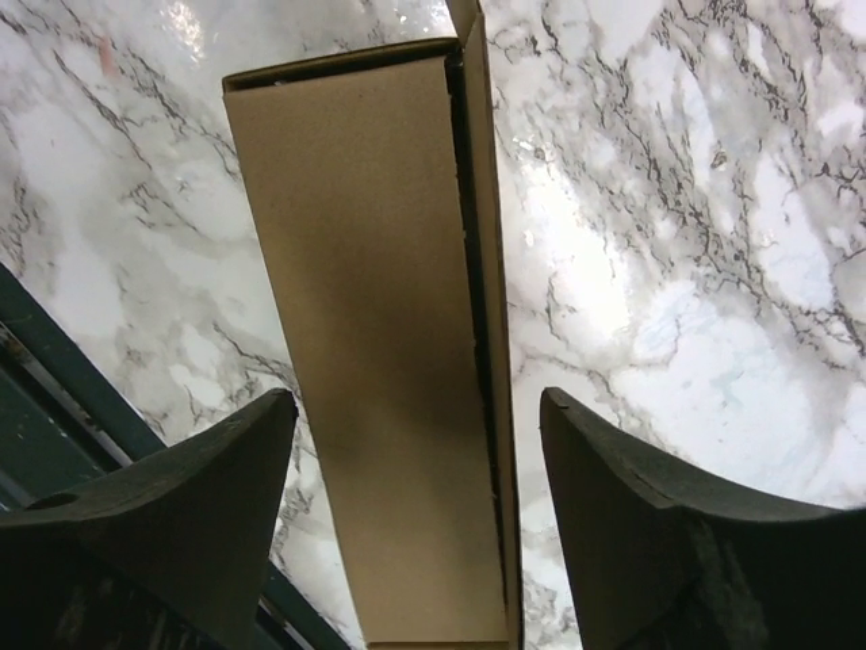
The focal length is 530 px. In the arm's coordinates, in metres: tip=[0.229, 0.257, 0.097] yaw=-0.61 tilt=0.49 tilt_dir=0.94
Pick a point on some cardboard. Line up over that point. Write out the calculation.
Cardboard: pixel (366, 148)
Where the gripper would land: (414, 398)
Gap right in the image ≈ -0.009 m
Gap up in the image ≈ 0.067 m
Image right, in the arm's axes = (cos(yaw), sin(yaw)) = (cos(-0.61), sin(-0.61)) = (0.820, -0.573)
Image up, in the arm's axes = (-sin(yaw), cos(yaw)) = (0.573, 0.820)
Move = gap right · image right + gap up · image up = -0.009 · (0.820, -0.573) + 0.067 · (0.573, 0.820) = (0.031, 0.060) m
New position = tip + move = (0.229, 0.257) + (0.031, 0.060) = (0.260, 0.317) m
Distance to move = √(0.031² + 0.060²) = 0.068 m
Lined up already (within 0.02 m)? 0.068 ≥ 0.02, so no
